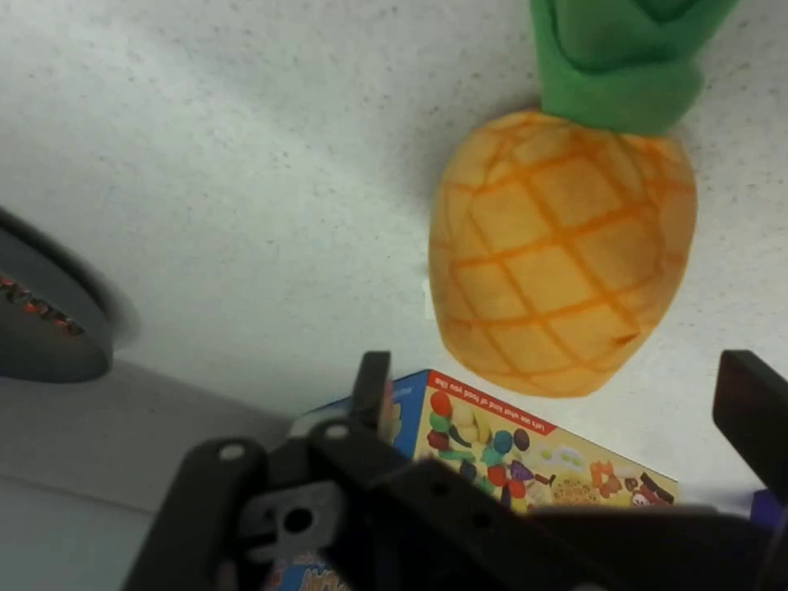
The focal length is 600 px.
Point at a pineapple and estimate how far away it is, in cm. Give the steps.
Pixel: (561, 255)
Endpoints: (449, 163), (697, 209)
Apparent size = sqrt((697 - 449)^2 + (209 - 163)^2) = 252 px
Real size: about 7.5 cm
Depth = focal length * real size / apparent size = 600 * 7.5 / 252 = 17.9 cm
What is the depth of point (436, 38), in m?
0.178
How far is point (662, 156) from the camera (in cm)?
16.6
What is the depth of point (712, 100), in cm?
18.1
